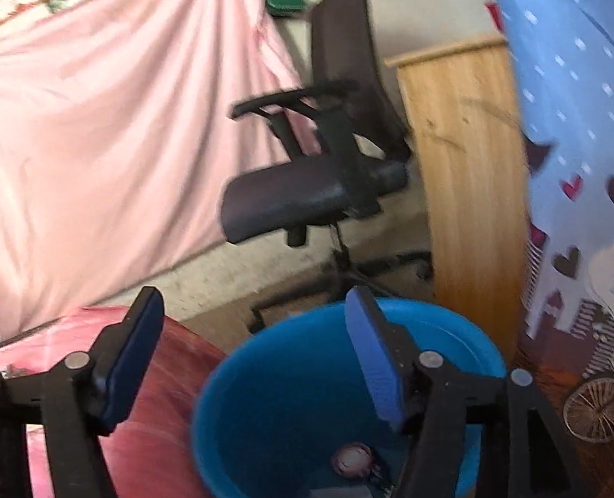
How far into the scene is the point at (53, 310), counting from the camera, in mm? 1027 millimetres
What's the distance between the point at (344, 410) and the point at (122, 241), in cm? 100.5 centimetres
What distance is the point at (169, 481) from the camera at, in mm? 177 millimetres
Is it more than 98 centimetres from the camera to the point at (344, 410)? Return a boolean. false
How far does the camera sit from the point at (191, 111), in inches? 40.7 inches
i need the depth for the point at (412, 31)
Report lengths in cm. 133.5 centimetres
